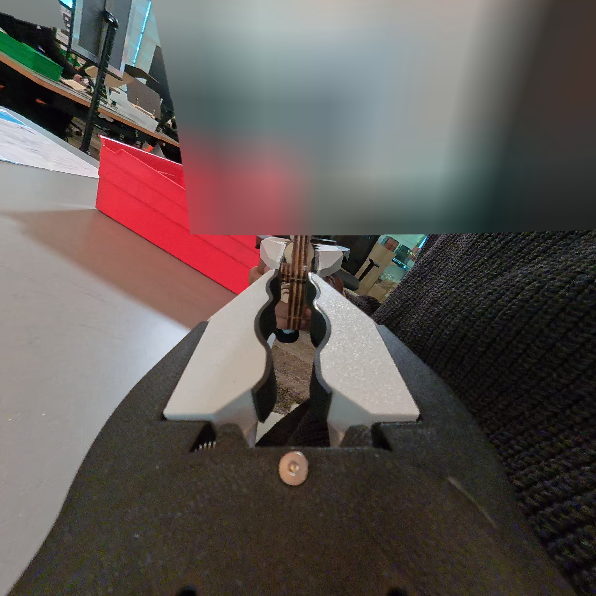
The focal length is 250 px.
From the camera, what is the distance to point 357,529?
4.3cm

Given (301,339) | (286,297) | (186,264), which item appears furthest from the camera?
(301,339)

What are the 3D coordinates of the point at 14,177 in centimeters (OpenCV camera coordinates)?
(-38.3, -16.3, 33.8)

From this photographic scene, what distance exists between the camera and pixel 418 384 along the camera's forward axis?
7.2cm

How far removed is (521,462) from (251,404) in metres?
0.102

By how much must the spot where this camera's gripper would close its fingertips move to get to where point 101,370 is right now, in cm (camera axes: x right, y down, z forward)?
(-14.3, 6.7, 3.0)

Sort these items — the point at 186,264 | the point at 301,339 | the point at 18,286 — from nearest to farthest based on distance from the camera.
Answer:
the point at 18,286 → the point at 186,264 → the point at 301,339

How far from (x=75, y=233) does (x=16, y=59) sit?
2.449 m

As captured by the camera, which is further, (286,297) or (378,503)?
(286,297)

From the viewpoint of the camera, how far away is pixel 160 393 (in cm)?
6.9

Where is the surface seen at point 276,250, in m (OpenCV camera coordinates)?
(-0.015, -0.034, 0.177)

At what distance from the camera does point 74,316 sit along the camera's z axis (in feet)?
0.683

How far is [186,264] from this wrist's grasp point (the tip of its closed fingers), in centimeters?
30.0

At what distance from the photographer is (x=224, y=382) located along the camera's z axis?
7.2 cm

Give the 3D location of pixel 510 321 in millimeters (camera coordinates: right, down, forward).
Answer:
(95, 10, 112)

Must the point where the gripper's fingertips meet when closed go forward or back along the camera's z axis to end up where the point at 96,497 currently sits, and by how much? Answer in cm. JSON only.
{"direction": "back", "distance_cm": 10.3}

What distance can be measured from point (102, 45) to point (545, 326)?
60.31 inches

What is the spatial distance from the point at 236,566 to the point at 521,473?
4.16 inches

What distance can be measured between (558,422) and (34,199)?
514mm

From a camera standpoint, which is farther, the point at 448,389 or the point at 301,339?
the point at 301,339

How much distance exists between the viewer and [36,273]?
22.4 centimetres

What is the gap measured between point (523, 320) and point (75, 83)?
314.7 centimetres

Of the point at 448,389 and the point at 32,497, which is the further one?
the point at 32,497

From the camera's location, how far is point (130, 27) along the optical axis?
1.005m

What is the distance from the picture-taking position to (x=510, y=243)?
0.155m

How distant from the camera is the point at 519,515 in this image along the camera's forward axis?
48mm

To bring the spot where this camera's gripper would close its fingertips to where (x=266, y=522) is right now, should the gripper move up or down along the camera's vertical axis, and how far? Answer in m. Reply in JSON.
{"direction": "down", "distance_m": 0.053}
